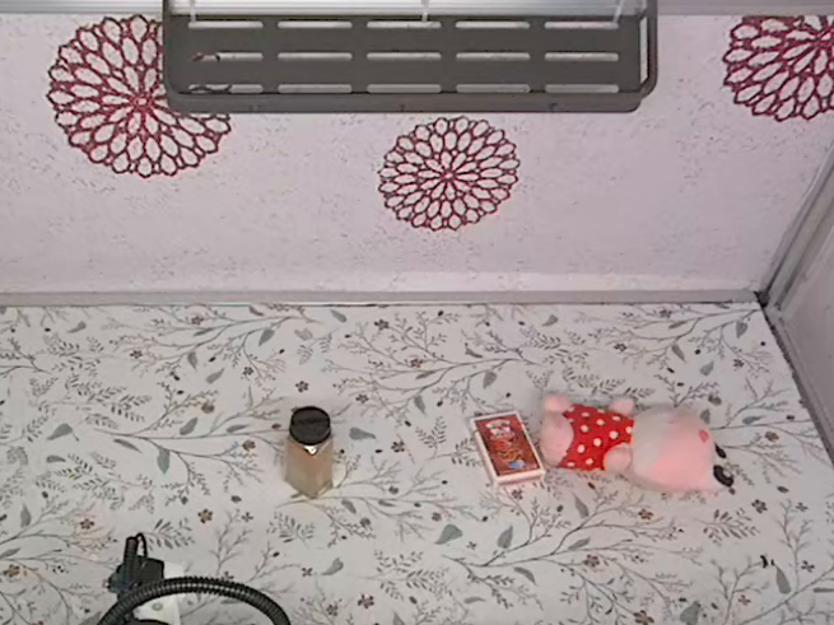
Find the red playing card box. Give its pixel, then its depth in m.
(504, 441), 1.071 m
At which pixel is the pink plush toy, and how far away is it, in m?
(672, 449), 1.008 m
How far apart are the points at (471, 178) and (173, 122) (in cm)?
36.5
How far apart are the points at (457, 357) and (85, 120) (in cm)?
52.5
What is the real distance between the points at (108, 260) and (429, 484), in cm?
51.2
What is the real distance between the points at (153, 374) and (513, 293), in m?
0.495
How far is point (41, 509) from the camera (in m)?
1.032
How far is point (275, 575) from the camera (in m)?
0.983
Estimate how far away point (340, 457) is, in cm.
107.4
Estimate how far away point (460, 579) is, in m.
0.985
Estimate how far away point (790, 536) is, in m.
1.015
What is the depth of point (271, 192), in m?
1.161
